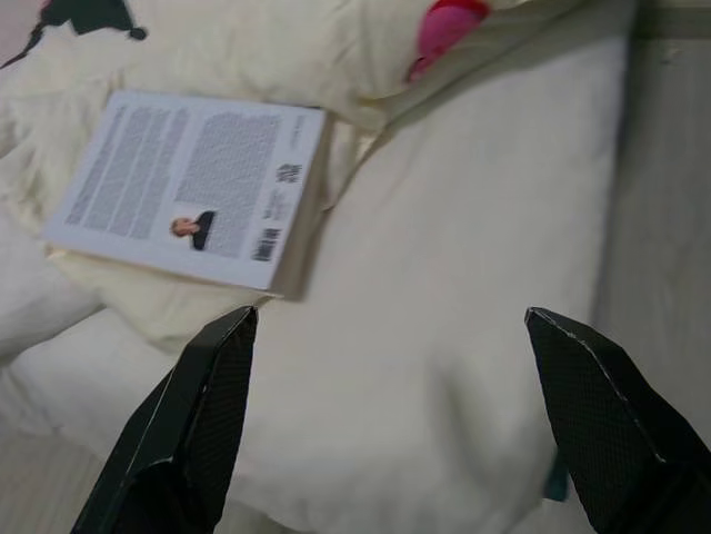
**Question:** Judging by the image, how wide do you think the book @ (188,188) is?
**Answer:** 137 mm.

